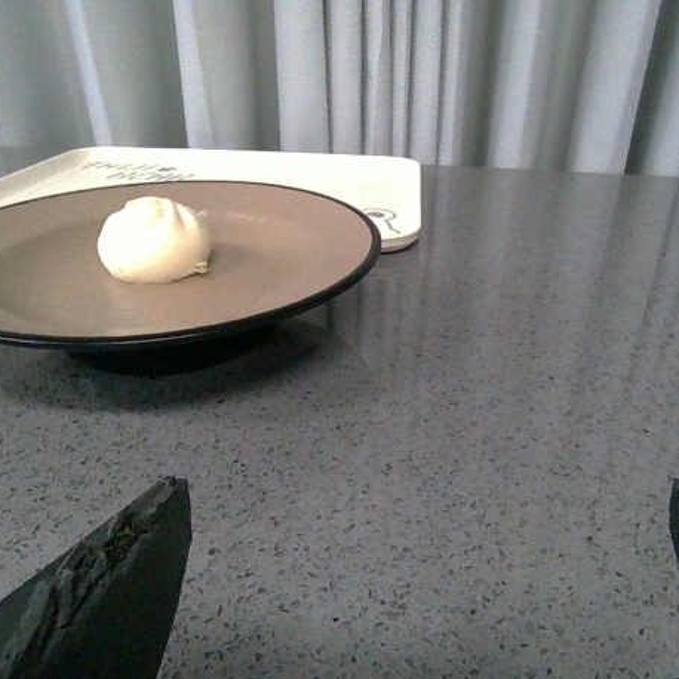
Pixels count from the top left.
(1) How far forward along the gripper's pointing direction does the plate at (x=15, y=275) sit relative to the gripper's fingertips? (Unit: cm)
Solution: 19.5 cm
(2) distance left right from fingers to the plate at (x=15, y=275)? (Unit: cm)
Solution: 18.3 cm to the left
